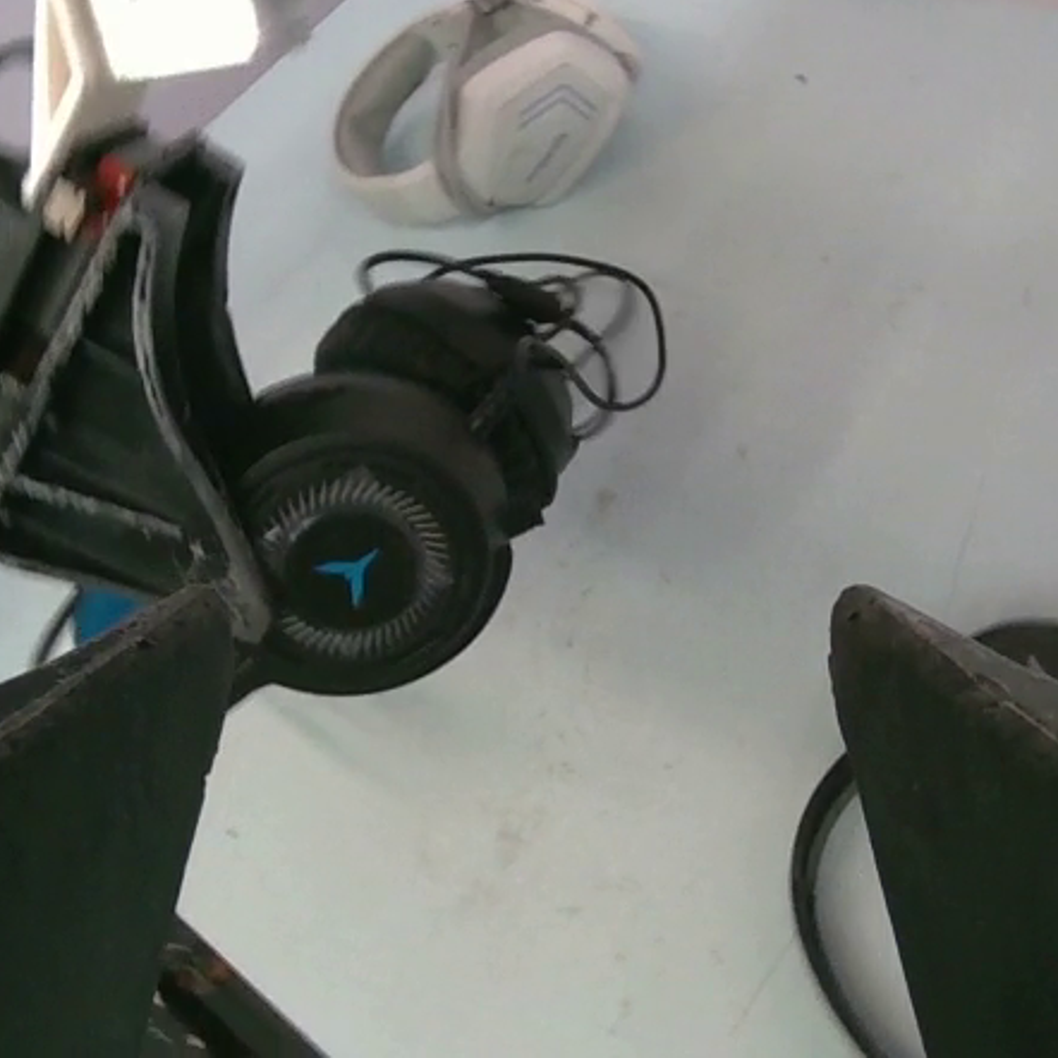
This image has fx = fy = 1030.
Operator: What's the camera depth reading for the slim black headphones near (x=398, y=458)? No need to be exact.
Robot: 28 centimetres from the camera.
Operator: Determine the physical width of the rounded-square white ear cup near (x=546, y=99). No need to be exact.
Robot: roughly 11 centimetres
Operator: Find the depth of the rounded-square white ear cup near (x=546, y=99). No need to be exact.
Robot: The depth is 59 centimetres.
